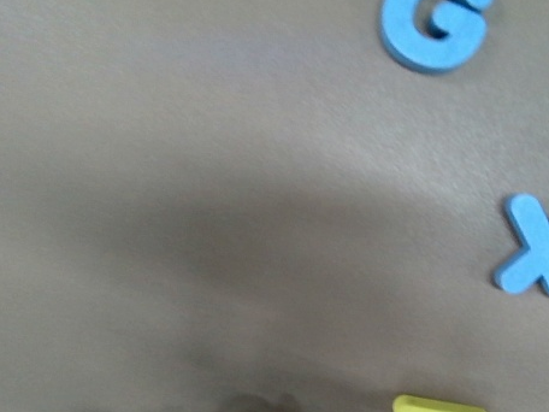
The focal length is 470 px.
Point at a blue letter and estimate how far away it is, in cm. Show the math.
Pixel: (455, 27)
Endpoints: (381, 24), (485, 24)
Apparent size = 485 - 381 = 104 px
Physical size ~ 3.1 cm
Distance = focal length * physical size / apparent size = 470 * 3.1 / 104 = 14.0 cm
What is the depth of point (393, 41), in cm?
13.8
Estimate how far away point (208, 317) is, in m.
0.161
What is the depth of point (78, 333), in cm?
16.3
